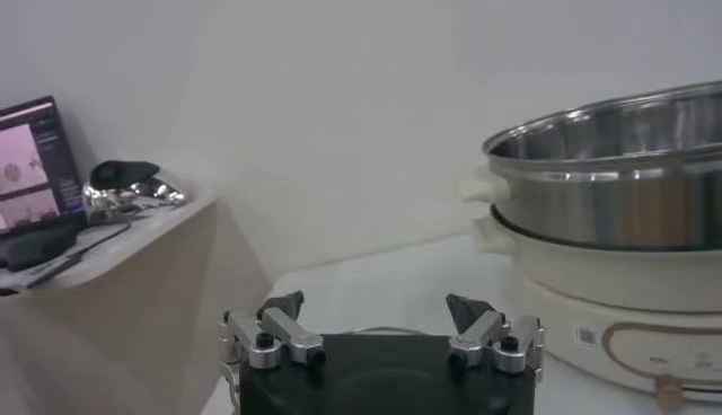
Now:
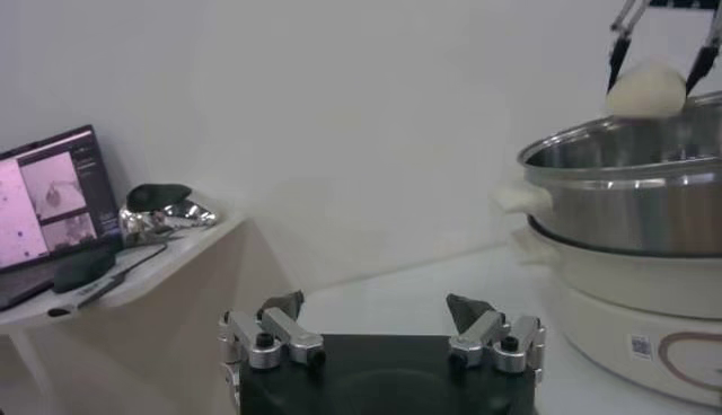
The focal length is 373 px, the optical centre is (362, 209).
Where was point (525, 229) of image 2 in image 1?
[487, 218]
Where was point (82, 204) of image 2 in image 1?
[44, 180]
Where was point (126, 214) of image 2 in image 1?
[90, 192]
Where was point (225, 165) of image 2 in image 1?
[195, 143]
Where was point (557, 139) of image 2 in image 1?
[523, 129]
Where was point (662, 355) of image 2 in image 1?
[605, 344]
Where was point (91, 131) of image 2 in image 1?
[52, 103]
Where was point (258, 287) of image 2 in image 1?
[229, 268]
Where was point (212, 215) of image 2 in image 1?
[181, 195]
